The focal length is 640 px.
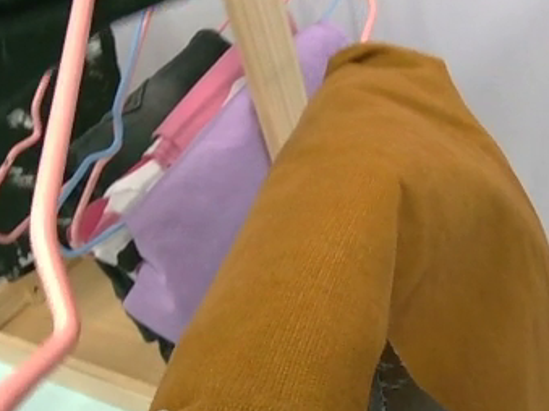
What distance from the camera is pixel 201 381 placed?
9.5cm

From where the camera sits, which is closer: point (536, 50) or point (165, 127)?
point (165, 127)

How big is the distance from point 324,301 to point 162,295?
314mm

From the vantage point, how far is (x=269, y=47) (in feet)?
1.50

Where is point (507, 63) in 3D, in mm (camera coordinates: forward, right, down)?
(665, 248, -151)

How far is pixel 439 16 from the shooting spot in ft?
2.22

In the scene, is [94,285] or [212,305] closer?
[212,305]

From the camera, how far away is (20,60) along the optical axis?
177mm

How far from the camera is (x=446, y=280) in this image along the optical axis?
0.527 ft

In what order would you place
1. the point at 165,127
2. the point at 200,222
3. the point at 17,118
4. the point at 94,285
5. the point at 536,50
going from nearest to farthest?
the point at 200,222
the point at 165,127
the point at 536,50
the point at 17,118
the point at 94,285

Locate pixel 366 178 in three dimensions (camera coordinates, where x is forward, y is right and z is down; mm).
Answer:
(146, 21, -6)

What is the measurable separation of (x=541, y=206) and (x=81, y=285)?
2.156 feet

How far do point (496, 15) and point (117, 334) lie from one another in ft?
1.98

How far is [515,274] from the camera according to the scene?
182 millimetres

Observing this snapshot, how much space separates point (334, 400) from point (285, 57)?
1.332 feet

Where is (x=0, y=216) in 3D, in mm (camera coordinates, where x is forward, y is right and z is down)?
(735, -297, 14)

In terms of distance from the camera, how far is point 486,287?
171mm

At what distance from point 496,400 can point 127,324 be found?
2.468ft

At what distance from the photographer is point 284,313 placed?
0.345ft

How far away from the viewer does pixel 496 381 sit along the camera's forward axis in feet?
0.55

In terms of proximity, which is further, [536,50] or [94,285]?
[94,285]

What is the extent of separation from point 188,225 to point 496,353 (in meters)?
0.28

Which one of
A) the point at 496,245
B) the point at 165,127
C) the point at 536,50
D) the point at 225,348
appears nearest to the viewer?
the point at 225,348
